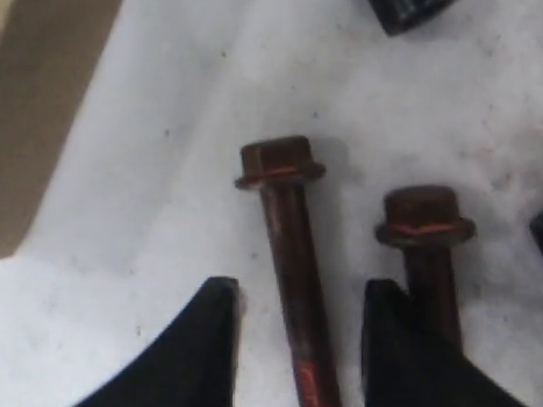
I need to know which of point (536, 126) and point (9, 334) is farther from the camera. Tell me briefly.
Point (9, 334) is the more distant one.
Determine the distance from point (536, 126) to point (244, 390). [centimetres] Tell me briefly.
Around 9.2 centimeters, point to point.
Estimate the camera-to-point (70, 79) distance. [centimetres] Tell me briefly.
Around 13.7 centimeters.
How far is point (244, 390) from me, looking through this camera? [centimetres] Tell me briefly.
Maybe 14.5 centimeters.
